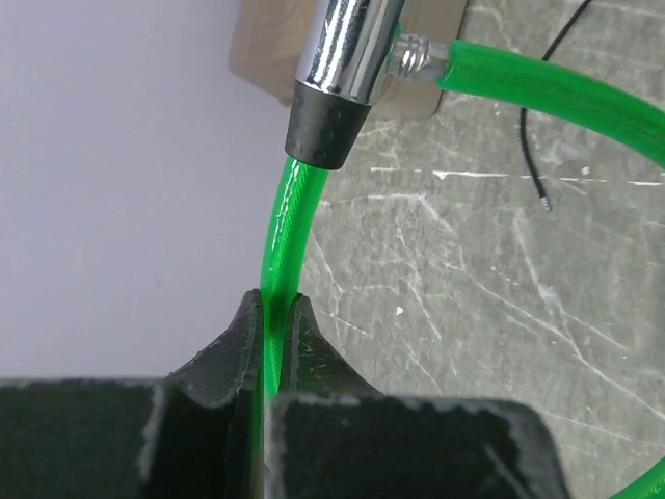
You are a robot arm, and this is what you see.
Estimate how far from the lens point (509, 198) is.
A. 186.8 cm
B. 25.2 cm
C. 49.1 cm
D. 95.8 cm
C
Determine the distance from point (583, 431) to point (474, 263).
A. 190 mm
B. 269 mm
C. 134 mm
A
